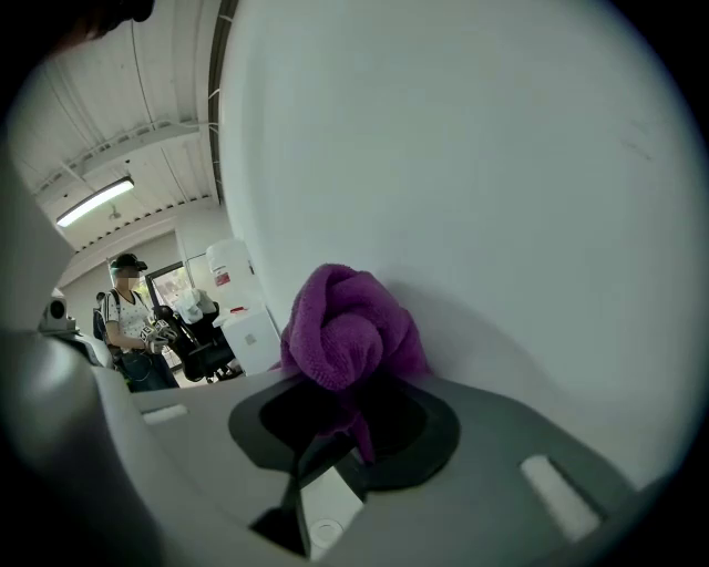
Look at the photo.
Depth estimate for the spot at pixel (x=217, y=176), please. [m]
Answer: 1.98 m.
How much distance separates the camera from the spot at pixel (x=223, y=342), in m?
Answer: 1.73 m.
Of the spot at pixel (x=223, y=270) and the spot at pixel (x=203, y=255), which sits deeper in the scene?
Answer: The spot at pixel (x=203, y=255).
How far is it from the spot at pixel (x=223, y=342) over to the spot at pixel (x=208, y=218), in m?
Answer: 2.54 m.
Give me the depth of the spot at pixel (x=208, y=218). [m]
Answer: 2.60 m.
How far is the spot at pixel (x=428, y=134) from where the picture was taken, in m?
Answer: 0.06 m.
